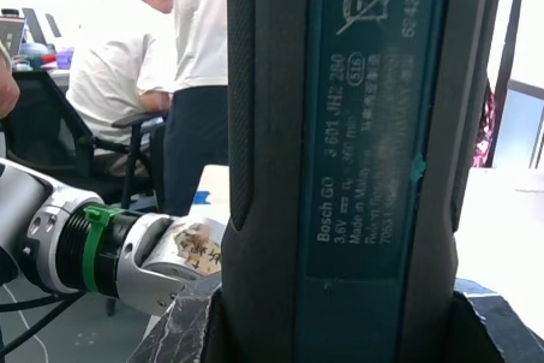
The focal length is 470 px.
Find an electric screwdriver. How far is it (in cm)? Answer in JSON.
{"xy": [360, 42], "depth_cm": 5.6}
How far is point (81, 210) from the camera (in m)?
0.28
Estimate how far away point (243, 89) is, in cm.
6.1
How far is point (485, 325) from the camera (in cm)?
6.8
